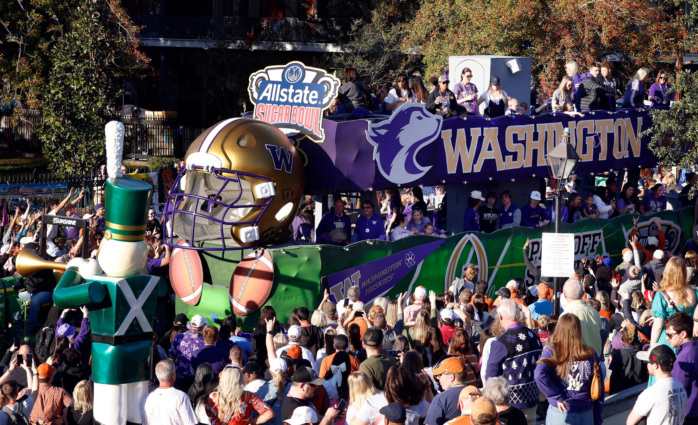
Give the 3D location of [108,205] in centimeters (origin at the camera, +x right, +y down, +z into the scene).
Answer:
(-189, -5, 1257)

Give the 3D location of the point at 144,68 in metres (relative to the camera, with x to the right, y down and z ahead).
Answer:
(-6.28, -4.42, 49.22)

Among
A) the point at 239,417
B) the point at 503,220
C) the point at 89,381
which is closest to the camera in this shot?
the point at 239,417

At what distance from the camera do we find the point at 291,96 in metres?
23.7

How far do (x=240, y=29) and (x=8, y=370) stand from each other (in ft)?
152

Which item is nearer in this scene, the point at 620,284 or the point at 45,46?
the point at 620,284

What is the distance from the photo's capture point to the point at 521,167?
2752cm

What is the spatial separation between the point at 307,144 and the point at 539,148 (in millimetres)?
5586

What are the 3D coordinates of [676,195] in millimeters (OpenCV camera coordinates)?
(6681, -344, 32687)

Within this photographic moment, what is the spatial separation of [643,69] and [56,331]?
1647 centimetres

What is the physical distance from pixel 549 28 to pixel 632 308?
26363 mm

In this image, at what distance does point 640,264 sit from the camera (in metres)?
28.0

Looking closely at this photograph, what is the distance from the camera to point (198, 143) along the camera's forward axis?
22047mm

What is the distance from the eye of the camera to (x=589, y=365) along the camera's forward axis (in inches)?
505

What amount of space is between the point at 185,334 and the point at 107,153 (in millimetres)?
4163

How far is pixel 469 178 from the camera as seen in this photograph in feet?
86.0

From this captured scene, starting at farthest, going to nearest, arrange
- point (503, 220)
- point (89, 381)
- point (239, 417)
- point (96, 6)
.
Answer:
point (96, 6)
point (503, 220)
point (89, 381)
point (239, 417)

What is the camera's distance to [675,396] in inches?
483

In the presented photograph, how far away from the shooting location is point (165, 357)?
16000 millimetres

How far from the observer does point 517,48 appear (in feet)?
154

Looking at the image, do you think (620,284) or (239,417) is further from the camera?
(620,284)

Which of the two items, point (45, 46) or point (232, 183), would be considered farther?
point (45, 46)

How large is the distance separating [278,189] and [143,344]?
9117 mm
